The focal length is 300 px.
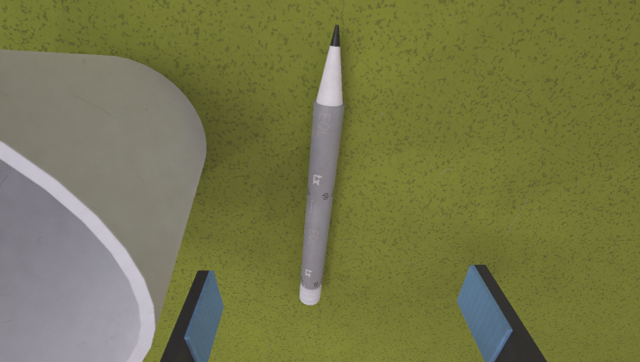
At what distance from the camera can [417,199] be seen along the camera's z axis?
0.146 meters

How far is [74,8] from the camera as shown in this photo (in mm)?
103

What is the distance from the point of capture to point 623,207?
0.150 metres

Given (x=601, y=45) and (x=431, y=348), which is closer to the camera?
(x=601, y=45)

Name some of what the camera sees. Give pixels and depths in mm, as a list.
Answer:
- cup (112,181): 58 mm
- marker (321,173): 124 mm

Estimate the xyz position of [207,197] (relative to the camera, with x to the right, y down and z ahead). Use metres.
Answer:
(-0.054, 0.008, 0.144)

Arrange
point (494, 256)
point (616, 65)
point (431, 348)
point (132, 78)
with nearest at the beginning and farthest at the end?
point (132, 78)
point (616, 65)
point (494, 256)
point (431, 348)

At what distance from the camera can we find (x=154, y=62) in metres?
0.112

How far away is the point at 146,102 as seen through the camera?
0.087m

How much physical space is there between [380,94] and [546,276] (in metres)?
0.152

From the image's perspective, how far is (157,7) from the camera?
103mm

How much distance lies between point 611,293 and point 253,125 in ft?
0.773

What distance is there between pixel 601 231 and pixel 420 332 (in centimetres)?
11.9

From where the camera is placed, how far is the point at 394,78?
11.7 centimetres

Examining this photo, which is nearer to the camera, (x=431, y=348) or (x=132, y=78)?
(x=132, y=78)

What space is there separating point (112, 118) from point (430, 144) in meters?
0.115

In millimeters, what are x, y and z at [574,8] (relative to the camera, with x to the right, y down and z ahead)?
(90, -61, 105)

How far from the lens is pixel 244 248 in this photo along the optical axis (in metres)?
0.160
